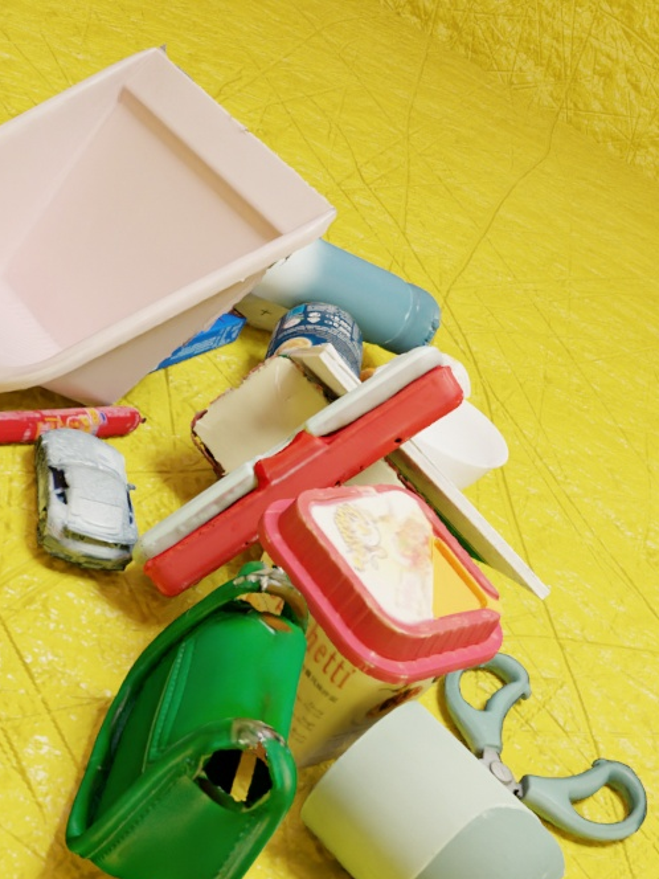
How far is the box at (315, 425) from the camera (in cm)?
75.3
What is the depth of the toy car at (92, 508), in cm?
70.4
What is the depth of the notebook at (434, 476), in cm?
80.3
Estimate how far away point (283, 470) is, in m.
0.654
